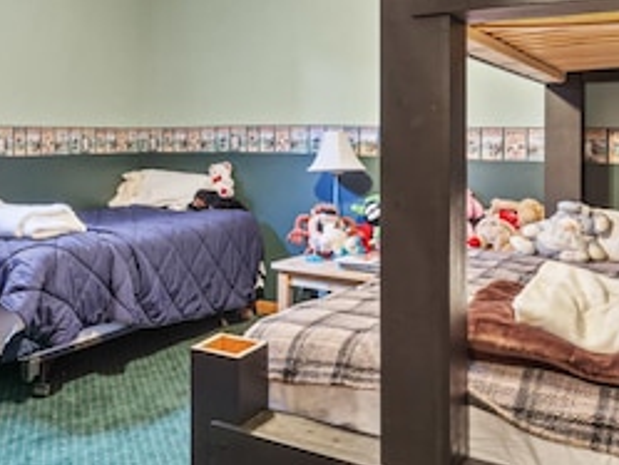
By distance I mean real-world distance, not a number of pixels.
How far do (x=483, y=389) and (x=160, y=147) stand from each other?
3.70 metres

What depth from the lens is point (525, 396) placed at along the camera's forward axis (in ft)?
5.57

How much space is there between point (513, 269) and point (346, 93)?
1.94 meters

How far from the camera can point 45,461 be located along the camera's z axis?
8.39ft

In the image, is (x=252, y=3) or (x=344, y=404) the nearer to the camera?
(x=344, y=404)

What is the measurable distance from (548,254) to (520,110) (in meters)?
1.04

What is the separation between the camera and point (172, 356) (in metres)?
3.80

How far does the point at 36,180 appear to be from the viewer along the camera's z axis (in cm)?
414

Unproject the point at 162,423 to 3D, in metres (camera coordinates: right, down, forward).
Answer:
(-0.60, 0.76, 2.94)

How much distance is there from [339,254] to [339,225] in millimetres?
188

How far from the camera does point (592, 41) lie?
2.65 m

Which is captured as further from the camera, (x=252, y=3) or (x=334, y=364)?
(x=252, y=3)

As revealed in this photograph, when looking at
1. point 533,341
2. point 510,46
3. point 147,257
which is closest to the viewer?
point 533,341

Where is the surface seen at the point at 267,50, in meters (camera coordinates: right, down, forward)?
(-0.29, -1.19, 4.56)

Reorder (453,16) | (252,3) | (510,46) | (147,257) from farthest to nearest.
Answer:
1. (252,3)
2. (147,257)
3. (510,46)
4. (453,16)

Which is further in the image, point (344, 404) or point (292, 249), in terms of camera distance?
point (292, 249)

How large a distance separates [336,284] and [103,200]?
1.85m

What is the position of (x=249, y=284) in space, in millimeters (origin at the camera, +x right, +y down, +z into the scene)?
(-381, 299, 4381)

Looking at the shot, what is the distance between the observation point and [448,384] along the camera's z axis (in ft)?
5.14

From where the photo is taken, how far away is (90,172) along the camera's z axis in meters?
4.55

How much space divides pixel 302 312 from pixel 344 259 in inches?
68.2

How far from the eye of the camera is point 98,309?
321 cm

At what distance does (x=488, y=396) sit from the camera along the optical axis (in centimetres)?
173
